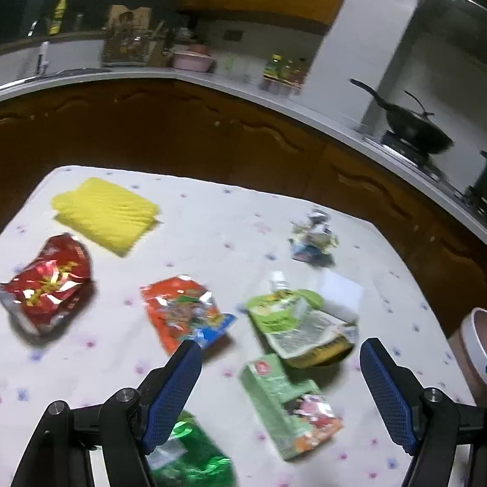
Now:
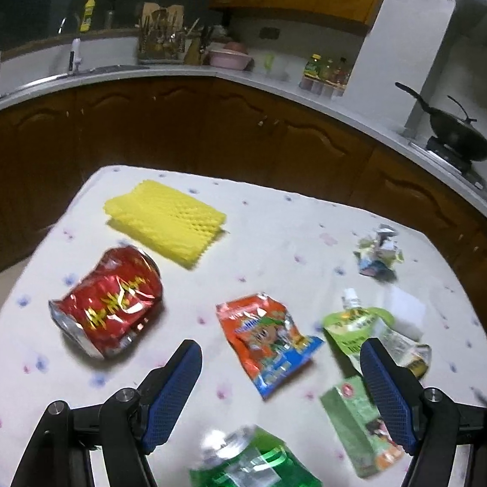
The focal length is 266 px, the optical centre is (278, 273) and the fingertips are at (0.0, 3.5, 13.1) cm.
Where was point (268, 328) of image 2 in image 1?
[184, 306]
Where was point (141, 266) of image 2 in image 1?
[74, 252]
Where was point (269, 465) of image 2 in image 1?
[174, 437]
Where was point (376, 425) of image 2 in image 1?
[296, 405]
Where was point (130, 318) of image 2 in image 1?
[61, 296]
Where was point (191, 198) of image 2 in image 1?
[131, 192]
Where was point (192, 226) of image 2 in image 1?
[127, 217]
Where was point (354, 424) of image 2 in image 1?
[269, 403]
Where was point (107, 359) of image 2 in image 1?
[42, 336]
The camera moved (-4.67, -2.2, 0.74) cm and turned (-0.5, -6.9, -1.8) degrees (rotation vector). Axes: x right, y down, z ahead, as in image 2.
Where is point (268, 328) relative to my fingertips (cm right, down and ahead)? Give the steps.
In image 1: (184, 306)
Lens distortion: too large to triangulate
Depth ≈ 21.9 cm
Right of the camera = (x - centre x) × depth / focal length = (268 - 278) × 21.9 / 266 = -0.8 cm
Down from the camera = (y - centre y) × depth / focal length = (328 - 273) × 21.9 / 266 = 4.5 cm
From the fingertips = (right, down, depth) - fingertips = (-0.8, 4.5, 21.9) - (0.0, 3.5, 13.1) = (-0.8, 1.0, 8.8) cm
Would the fingertips close on that exact spot? no
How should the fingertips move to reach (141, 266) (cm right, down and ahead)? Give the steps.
In image 1: (74, 252)
Lens distortion: too large to triangulate
Depth ≈ 20.2 cm
Right of the camera ≈ -11.5 cm
Down from the camera ≈ -0.6 cm
From the fingertips = (right, down, depth) - fingertips = (-11.5, -0.6, 20.2) - (0.0, 3.5, 13.1) = (-11.5, -4.1, 7.1) cm
Would the fingertips close on that exact spot? no
